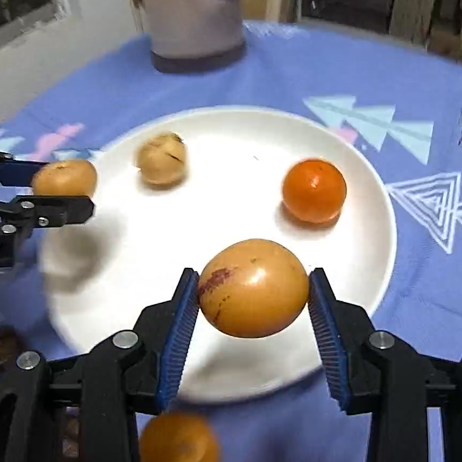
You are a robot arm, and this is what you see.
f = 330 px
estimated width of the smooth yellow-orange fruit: 4.0 cm
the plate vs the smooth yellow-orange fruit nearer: The smooth yellow-orange fruit
